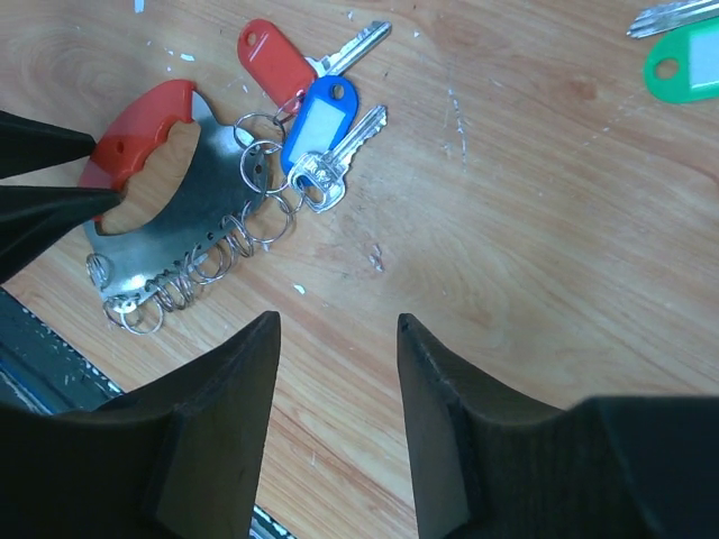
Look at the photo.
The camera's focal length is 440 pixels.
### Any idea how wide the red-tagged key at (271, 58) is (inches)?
Around 0.9 inches.

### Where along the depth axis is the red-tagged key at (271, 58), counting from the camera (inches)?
Around 7.5 inches.

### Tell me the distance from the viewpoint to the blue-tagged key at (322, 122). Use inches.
Around 7.3 inches.

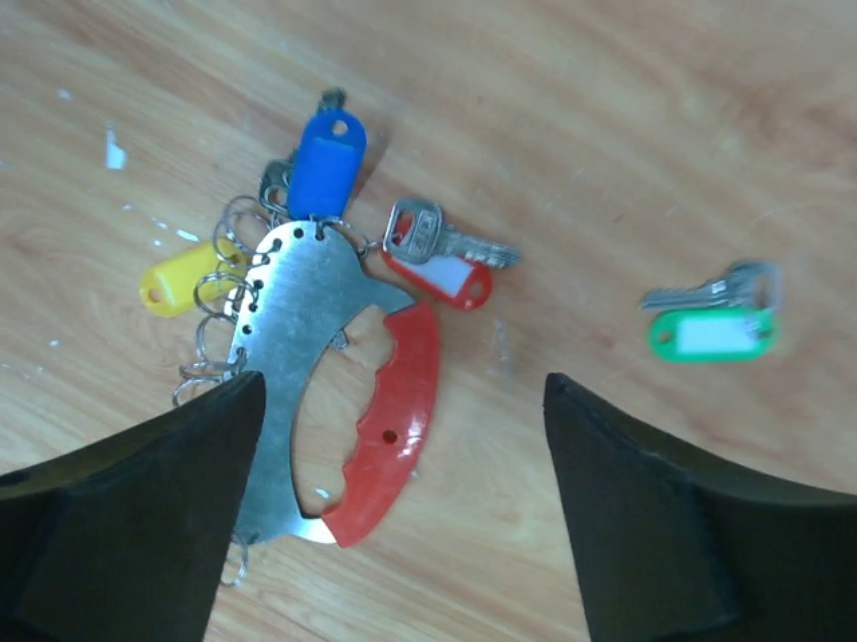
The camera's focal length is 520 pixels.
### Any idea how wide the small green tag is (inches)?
Around 0.9 inches.

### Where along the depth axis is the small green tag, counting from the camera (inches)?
Around 8.3 inches.

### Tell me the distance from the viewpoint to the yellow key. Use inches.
Around 8.4 inches.

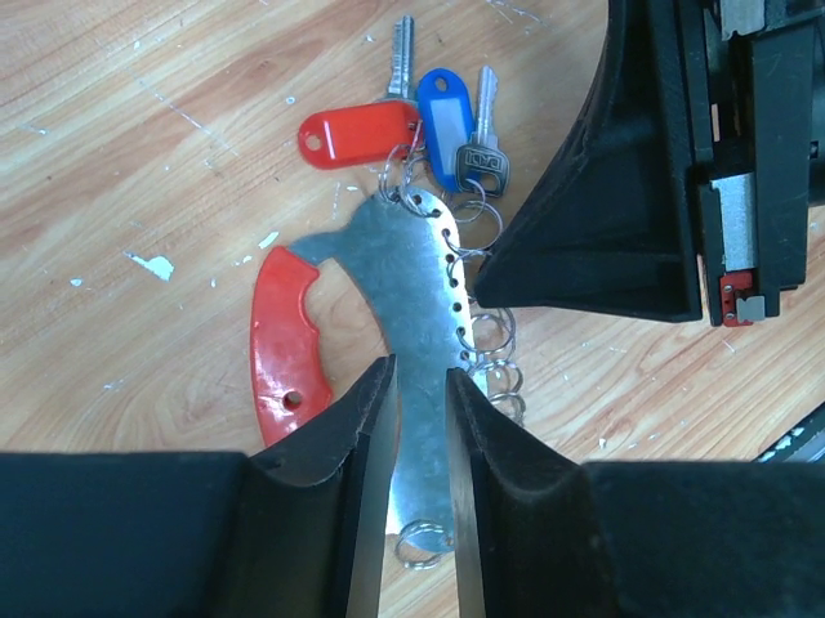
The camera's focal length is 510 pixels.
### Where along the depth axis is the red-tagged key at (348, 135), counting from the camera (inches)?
Around 7.7 inches.

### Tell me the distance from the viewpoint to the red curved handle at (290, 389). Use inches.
Around 7.7 inches.

